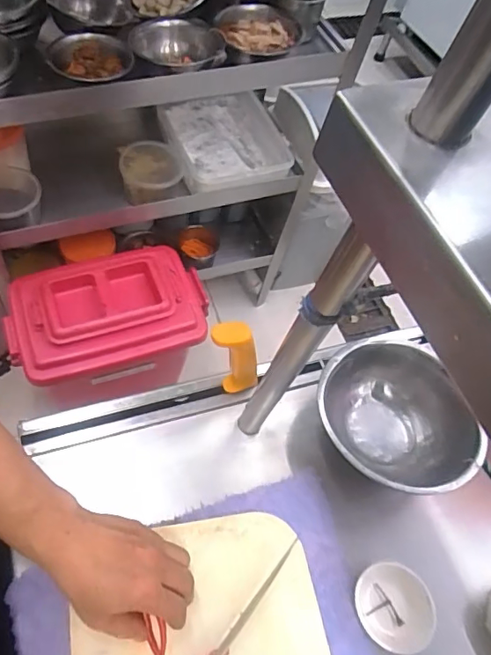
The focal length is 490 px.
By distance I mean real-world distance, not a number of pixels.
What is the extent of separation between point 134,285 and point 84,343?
18.0 cm

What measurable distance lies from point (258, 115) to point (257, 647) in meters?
1.23

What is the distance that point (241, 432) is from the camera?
0.59 meters

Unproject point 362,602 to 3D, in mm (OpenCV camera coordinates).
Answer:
(107, 264, 504)

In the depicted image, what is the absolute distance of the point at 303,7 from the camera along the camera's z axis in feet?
3.20

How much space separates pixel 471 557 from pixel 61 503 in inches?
16.51

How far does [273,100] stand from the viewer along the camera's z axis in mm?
1413

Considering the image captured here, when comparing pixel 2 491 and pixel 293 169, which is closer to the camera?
pixel 2 491

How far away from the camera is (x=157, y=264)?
1.15 metres

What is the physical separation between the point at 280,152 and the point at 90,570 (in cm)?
113.1

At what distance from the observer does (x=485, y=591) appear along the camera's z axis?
53.5cm

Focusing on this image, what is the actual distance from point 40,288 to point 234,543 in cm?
76.9

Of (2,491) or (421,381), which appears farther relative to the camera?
(421,381)

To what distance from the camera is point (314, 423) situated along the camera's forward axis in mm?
604

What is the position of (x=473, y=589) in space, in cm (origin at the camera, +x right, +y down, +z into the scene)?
(21.9, 25.8, 53.5)

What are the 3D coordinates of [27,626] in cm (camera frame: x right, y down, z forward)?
(-20.3, 27.7, 43.6)

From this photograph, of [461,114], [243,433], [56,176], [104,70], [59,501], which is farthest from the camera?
[56,176]

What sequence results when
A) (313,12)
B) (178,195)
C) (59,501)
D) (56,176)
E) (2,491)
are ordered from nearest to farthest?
(2,491) → (59,501) → (313,12) → (178,195) → (56,176)

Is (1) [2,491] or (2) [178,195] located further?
(2) [178,195]

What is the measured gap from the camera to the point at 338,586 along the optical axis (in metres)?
0.51

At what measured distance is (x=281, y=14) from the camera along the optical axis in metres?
0.97

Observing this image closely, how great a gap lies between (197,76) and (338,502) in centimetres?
72.9

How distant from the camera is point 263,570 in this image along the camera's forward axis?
1.606 feet
